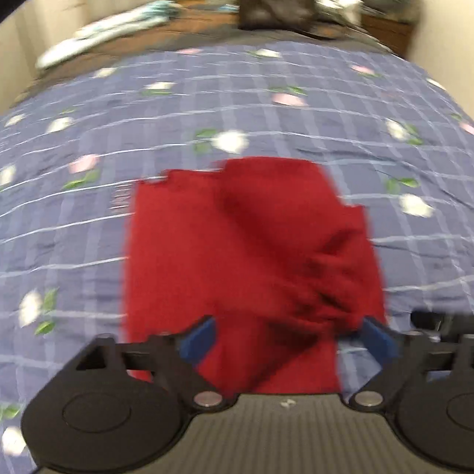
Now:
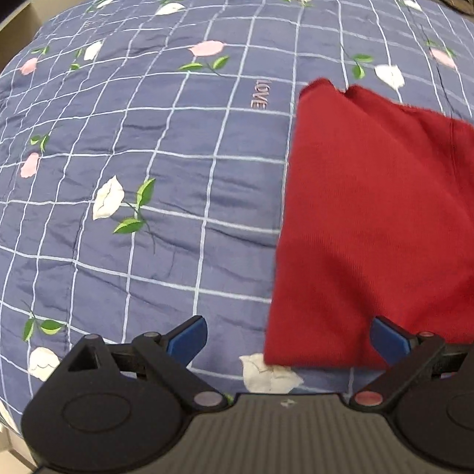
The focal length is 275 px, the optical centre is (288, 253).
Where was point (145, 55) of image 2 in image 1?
[43, 177]
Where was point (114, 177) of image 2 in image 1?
[30, 292]
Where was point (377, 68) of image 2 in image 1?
[219, 138]
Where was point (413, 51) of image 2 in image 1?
[254, 106]
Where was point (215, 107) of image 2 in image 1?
[89, 219]
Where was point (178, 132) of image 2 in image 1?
[67, 247]
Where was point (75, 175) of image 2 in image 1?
[6, 292]
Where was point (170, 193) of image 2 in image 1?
[66, 298]
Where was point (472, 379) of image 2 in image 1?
on the gripper
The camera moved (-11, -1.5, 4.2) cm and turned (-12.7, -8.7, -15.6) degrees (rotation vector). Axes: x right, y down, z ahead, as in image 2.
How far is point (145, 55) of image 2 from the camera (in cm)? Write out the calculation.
In image 1: (43, 177)
Lens distortion: too large to triangulate
Depth: about 28.8 cm
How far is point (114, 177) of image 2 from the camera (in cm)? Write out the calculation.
In image 1: (30, 292)
Lens distortion: too large to triangulate
Depth: about 23.8 cm
